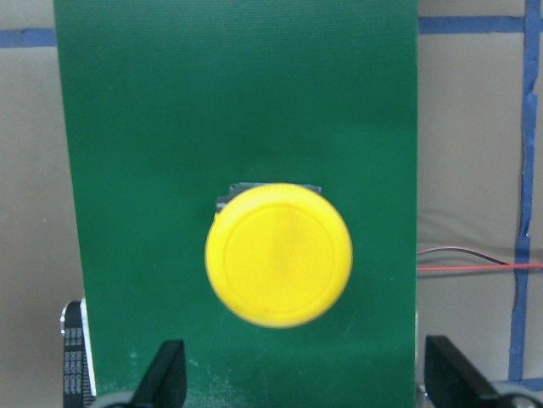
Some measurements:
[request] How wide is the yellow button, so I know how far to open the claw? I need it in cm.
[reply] ~5.1 cm
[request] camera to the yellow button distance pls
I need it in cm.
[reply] ~13.2 cm
